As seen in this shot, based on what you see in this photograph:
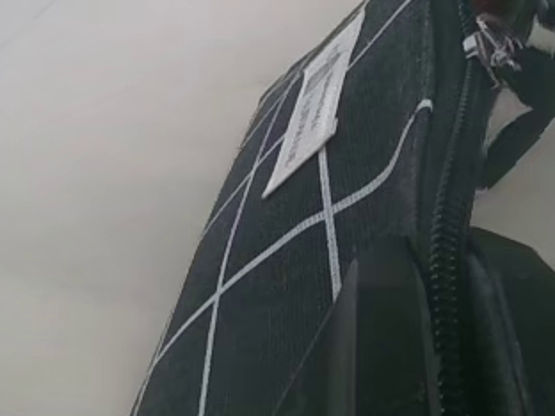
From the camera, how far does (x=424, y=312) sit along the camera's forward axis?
0.07 meters

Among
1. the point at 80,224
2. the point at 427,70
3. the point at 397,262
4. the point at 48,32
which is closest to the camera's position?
the point at 397,262

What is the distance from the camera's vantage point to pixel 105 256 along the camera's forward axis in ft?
0.81

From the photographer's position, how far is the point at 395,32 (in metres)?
0.14

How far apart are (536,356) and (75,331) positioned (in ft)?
0.59

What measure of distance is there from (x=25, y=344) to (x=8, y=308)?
0.77 inches

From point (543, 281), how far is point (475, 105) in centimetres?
4.0

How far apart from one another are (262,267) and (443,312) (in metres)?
0.07

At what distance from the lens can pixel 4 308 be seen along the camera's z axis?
9.34 inches

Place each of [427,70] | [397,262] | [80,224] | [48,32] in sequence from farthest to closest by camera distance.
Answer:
[48,32] → [80,224] → [427,70] → [397,262]

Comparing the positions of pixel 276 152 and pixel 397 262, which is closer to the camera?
pixel 397 262

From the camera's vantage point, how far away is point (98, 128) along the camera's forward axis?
0.32 m

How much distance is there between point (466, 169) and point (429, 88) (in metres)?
0.02

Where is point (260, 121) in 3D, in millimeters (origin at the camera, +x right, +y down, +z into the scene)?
(-5, -26, 219)

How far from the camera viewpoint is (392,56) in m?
0.14

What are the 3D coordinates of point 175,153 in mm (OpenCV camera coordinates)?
(-39, -22, 287)

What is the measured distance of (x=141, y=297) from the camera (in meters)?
0.23

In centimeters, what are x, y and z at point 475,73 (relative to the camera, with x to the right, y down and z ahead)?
(3.1, -2.1, 10.9)

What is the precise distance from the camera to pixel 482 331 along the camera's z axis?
69 millimetres

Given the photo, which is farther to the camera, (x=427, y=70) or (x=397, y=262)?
(x=427, y=70)

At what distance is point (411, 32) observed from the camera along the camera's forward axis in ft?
0.43

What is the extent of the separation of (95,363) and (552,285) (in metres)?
0.16
